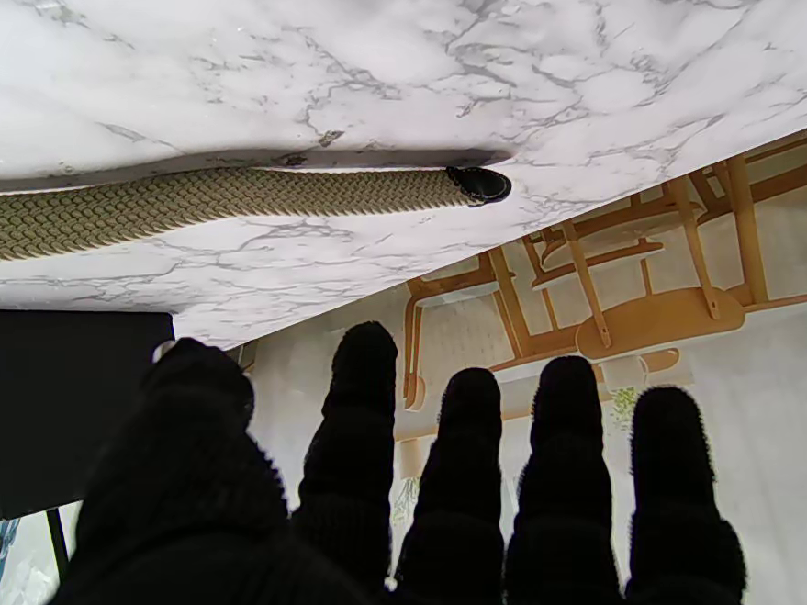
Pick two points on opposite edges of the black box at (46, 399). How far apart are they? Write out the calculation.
True span ≈ 14.4 cm
Endpoints: (36, 311), (60, 505)
Apparent span = sqrt((60 - 36)^2 + (505 - 311)^2) = 195 px
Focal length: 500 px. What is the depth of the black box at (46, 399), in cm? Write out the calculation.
Distance = focal length * true span / apparent span = 500 * 14.4 / 195 = 36.9 cm
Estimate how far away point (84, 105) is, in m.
0.17
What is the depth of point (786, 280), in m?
0.53
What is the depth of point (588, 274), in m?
0.60
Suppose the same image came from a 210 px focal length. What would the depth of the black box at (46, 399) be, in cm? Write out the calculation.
Distance = focal length * true span / apparent span = 210 * 14.4 / 195 = 15.5 cm
